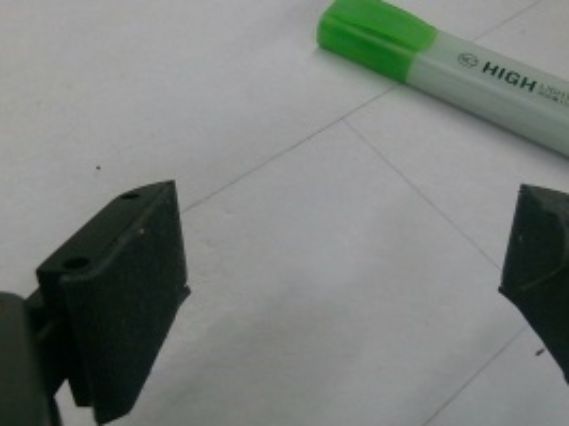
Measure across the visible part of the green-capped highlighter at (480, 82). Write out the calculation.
Actual size ≈ 2.3 cm
Edge pixels: (468, 111), (493, 51)
Apparent size = sqrt((493 - 468)^2 + (111 - 51)^2) = 65 px
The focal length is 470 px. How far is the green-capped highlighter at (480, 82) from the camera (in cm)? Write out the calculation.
Distance = focal length * actual size / apparent size = 470 * 2.3 / 65 = 16.6 cm
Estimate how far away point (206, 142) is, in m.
0.158
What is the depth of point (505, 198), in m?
0.155
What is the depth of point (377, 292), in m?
0.137
